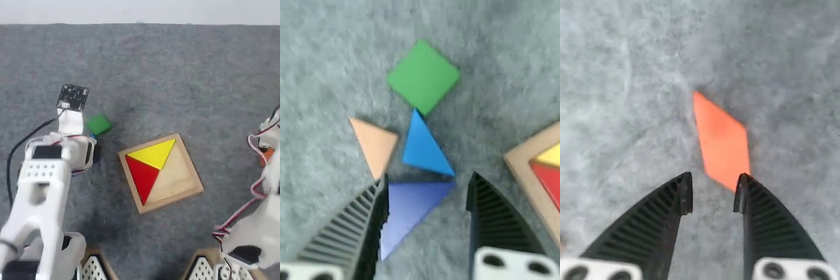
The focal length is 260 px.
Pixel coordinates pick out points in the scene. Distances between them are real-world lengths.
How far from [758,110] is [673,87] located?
0.049 meters

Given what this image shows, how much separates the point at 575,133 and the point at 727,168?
9.4 centimetres

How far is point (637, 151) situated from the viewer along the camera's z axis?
0.539 ft

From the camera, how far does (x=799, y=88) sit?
144 mm

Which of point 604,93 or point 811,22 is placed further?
point 604,93

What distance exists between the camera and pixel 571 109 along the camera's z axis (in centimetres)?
15.6

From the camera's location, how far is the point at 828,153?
0.524 feet

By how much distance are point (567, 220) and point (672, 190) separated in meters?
0.116

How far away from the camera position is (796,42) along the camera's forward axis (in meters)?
0.134

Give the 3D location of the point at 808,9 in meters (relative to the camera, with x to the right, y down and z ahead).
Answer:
(0.052, -0.063, 0.127)

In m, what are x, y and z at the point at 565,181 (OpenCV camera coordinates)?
(-0.088, 0.027, 0.176)

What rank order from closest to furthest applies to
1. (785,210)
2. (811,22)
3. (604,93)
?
(785,210) < (811,22) < (604,93)

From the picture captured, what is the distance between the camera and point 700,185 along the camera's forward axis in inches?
6.76

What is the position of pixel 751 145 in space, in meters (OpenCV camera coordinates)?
(0.031, 0.003, 0.159)

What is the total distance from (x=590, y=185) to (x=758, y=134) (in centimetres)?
11.3

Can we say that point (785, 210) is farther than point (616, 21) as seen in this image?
No

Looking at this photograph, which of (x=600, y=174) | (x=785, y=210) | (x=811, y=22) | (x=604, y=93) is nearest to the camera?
(x=785, y=210)

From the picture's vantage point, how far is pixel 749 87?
5.69 inches

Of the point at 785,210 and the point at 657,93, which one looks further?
the point at 657,93

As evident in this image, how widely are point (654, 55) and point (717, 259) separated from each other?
148mm

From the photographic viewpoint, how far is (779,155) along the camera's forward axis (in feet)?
0.528

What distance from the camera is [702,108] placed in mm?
149
